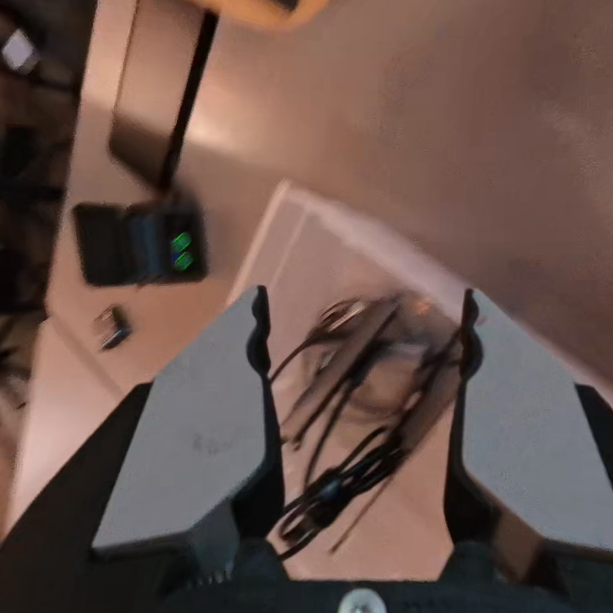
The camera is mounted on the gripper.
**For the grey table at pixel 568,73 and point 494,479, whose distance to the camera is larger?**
grey table at pixel 568,73

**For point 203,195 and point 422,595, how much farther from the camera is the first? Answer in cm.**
38.3

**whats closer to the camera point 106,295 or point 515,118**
point 515,118

